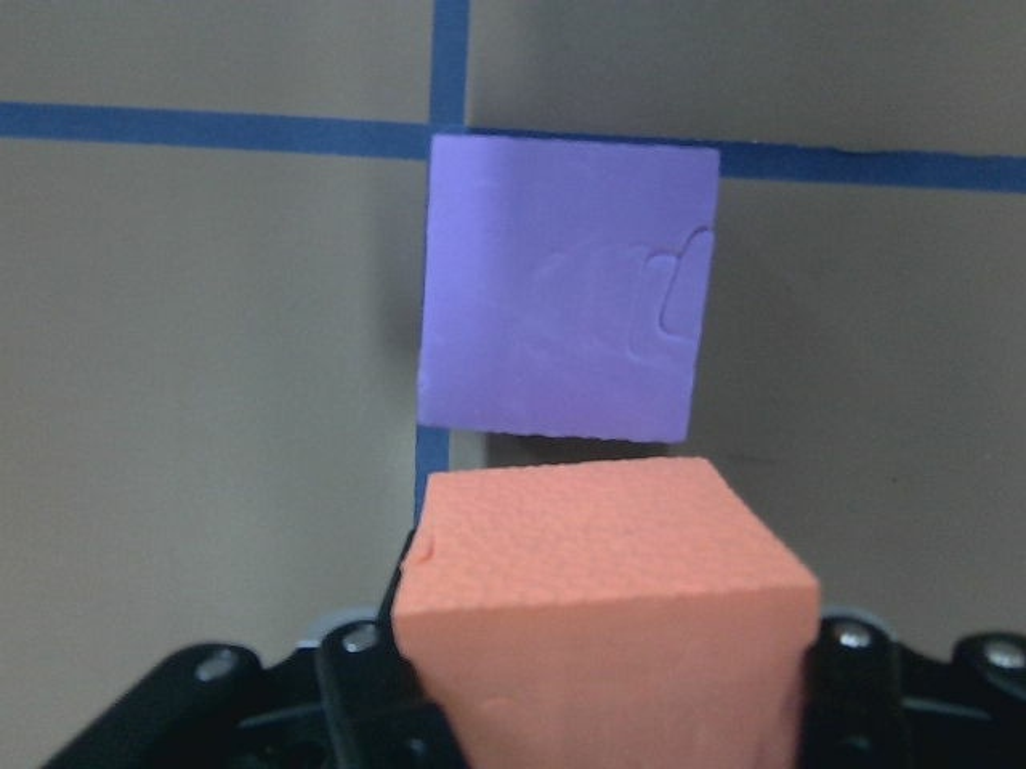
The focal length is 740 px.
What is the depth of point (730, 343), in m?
0.210
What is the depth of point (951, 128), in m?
0.206
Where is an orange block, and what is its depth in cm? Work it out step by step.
Position in the image: (597, 616)
Endpoints: (393, 613), (818, 613)
Size in pixels = 818 - 393 = 425 px
True size ≈ 6.1 cm
Depth = focal length · true size / size in pixels = 740 · 6.1 / 425 = 10.6 cm
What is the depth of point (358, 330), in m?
0.218
